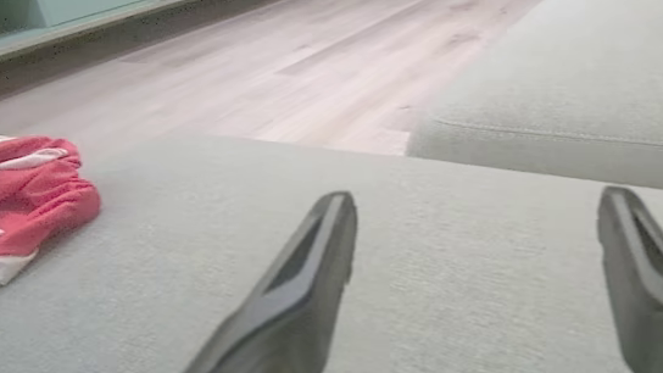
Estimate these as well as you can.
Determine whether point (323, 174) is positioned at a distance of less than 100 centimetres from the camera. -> Yep.
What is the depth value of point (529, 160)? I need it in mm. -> I'd estimate 595 millimetres.
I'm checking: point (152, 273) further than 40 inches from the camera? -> Nope.
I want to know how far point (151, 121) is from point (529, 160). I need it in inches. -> That's roughly 55.1 inches.
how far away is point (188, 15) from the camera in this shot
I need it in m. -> 3.089 metres or so.
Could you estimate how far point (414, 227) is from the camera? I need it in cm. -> It's about 39.3 centimetres away.
